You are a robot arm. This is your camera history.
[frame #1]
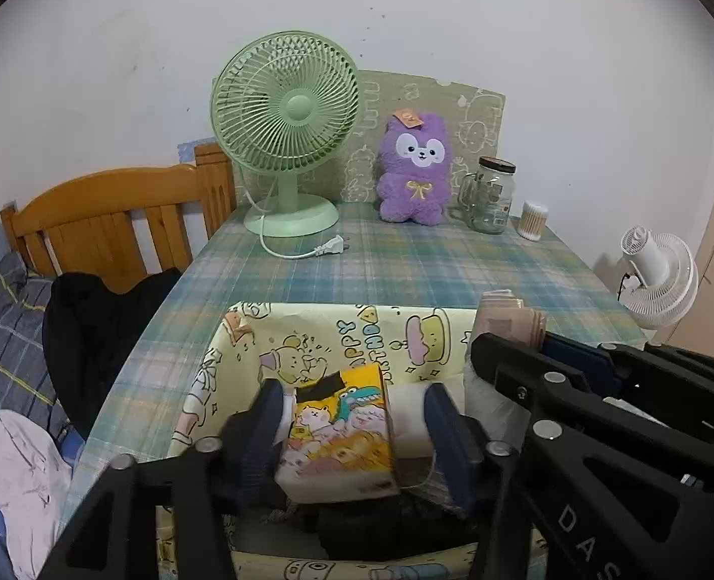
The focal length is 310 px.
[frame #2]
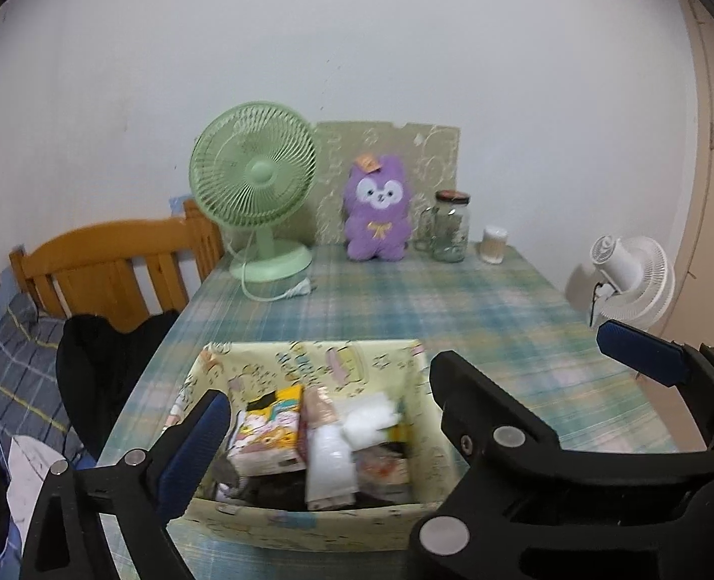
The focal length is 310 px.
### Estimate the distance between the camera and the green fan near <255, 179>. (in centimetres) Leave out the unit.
43.3

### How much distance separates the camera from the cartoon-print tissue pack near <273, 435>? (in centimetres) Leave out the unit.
18.6

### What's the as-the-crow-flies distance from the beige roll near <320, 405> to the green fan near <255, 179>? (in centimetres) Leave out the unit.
36.3

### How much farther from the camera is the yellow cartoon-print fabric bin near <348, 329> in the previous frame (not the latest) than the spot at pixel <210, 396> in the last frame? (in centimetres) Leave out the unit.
9.8

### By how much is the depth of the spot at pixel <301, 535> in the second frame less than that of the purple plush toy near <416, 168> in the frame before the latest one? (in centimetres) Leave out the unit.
36.9

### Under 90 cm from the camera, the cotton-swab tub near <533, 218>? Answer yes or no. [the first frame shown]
Yes.

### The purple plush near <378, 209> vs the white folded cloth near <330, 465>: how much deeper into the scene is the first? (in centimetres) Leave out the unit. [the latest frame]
42.1

